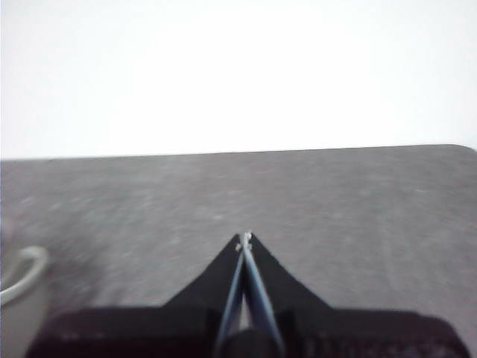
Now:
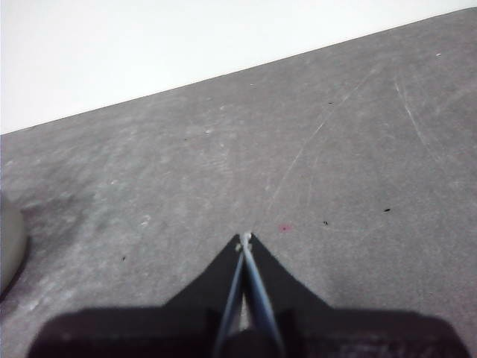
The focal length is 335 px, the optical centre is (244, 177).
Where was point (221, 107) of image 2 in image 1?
[230, 191]
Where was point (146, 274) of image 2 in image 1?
out of view
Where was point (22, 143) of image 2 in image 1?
[41, 178]
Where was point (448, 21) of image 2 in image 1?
[432, 153]
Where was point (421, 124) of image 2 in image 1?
[393, 265]
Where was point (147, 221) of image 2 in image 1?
hidden
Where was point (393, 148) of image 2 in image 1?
[368, 283]
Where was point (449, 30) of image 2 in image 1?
[432, 165]
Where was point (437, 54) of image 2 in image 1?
[417, 190]
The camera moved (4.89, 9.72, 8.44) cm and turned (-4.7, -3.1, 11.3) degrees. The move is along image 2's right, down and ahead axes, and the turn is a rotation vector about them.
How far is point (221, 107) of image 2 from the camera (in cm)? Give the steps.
Match in image 1: (230, 191)
Lens distortion: small
Corrected for the turn = (230, 191) rotated by (4.7, 3.1, -11.3) degrees = (248, 164)
Parallax in y = 164 - 107 = 57 px
Pixels from centre = 164 - 177 = -13 px
Depth = (focal length * move down - pixels from centre * move ahead) / parallax = (335 * 9.72 - (-13) * 8.44) / 57 = (3256.2 - (-109.72)) / 57 = 3365.92 / 57 = 59.1 cm
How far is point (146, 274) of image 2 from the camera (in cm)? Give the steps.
Match in image 1: out of view, so can't triangulate
Depth ~ 30.2 cm
